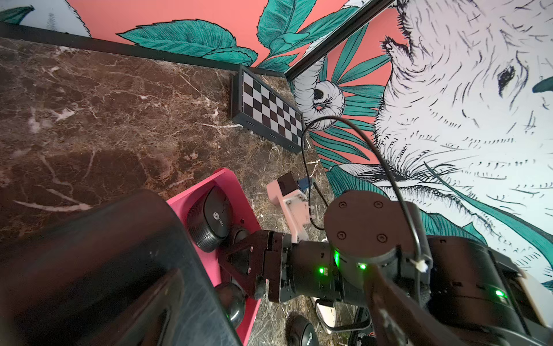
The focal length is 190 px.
lens-to-spot at pixel [378, 70] distance - 599 mm.
the spot at pixel [490, 120] depth from viewpoint - 489 mm.
the spot at pixel [359, 170] depth - 714 mm.
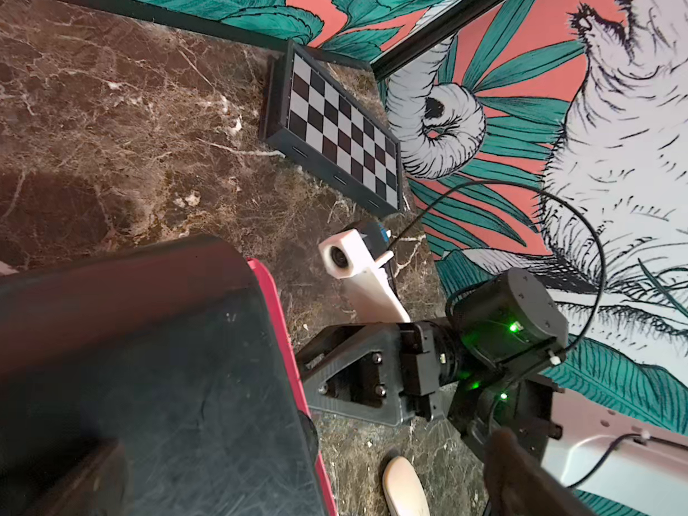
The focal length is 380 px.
lens-to-spot at pixel [321, 118] distance - 466 mm.
the spot at pixel [254, 359] depth from viewpoint - 137 mm.
the spot at pixel [41, 168] depth - 247 mm.
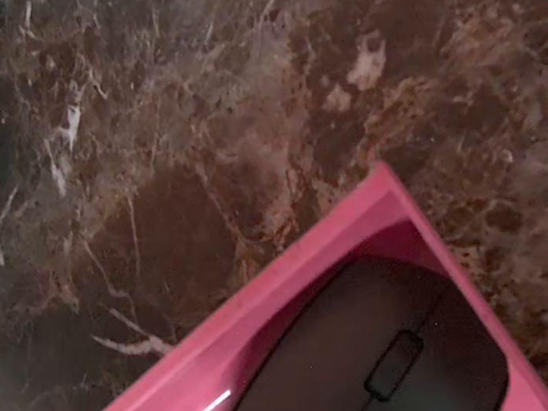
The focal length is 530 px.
lens-to-spot at pixel [403, 277] distance - 129 mm.
the spot at pixel [394, 288] depth from viewpoint - 128 mm.
the spot at pixel [515, 12] depth - 148 mm.
